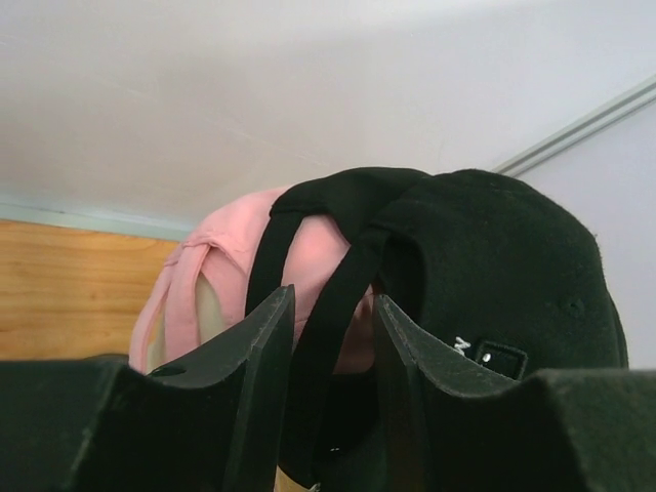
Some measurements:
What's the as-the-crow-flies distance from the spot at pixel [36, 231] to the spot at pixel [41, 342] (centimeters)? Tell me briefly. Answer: Between the spot at pixel [36, 231] and the spot at pixel [41, 342], the distance is 15 centimeters.
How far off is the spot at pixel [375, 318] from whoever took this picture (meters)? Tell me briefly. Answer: Seen from the camera, the spot at pixel [375, 318] lies at a depth of 0.13 meters.
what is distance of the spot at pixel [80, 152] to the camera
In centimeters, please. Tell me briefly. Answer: From the lens, the spot at pixel [80, 152] is about 46 centimeters away.
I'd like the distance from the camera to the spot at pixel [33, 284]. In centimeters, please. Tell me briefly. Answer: The range from the camera to the spot at pixel [33, 284] is 48 centimeters.
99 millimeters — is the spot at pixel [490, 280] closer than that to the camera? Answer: No.
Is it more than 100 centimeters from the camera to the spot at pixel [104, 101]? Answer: No.
